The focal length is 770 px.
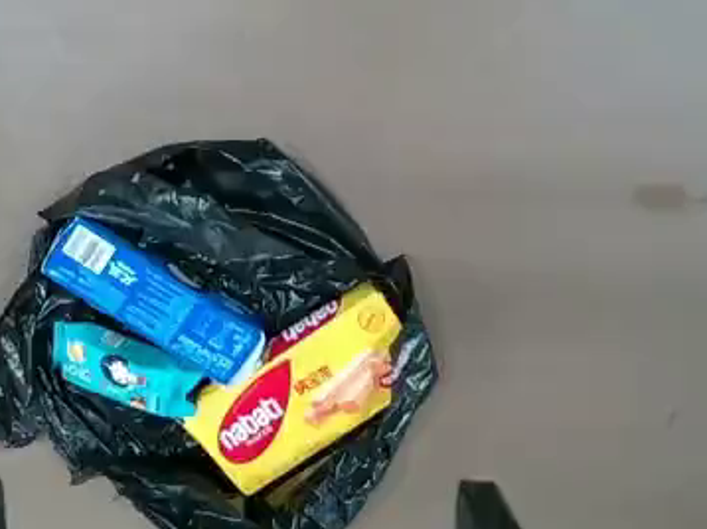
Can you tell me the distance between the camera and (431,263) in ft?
2.21

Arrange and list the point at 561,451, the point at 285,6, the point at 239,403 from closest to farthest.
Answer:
the point at 285,6 → the point at 239,403 → the point at 561,451

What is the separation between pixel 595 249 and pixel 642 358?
112 mm

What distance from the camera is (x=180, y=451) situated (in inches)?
26.71

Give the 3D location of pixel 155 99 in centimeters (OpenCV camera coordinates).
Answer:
(-16.3, -13.5, 61.4)

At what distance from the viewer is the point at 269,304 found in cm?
65.5

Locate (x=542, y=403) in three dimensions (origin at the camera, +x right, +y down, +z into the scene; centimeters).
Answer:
(16.8, 12.5, 71.3)

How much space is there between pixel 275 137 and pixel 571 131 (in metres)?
0.25

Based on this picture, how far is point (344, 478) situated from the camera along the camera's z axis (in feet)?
2.08

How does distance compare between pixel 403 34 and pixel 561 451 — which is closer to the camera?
pixel 403 34

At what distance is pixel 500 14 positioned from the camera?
0.63 meters

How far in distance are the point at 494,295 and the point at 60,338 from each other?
0.37 meters

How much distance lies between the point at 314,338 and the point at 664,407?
331mm

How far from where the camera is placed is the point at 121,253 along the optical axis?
1.906 ft

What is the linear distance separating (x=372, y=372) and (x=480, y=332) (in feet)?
0.36

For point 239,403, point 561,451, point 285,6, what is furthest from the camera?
point 561,451

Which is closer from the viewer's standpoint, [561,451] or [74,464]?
[74,464]

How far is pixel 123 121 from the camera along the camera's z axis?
0.61 m

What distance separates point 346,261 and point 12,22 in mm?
334

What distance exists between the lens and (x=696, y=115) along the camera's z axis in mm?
664

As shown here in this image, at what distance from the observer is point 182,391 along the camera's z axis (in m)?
0.63

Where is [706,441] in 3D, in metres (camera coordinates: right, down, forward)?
(0.321, 0.162, 0.738)

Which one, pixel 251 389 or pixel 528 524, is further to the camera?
pixel 528 524
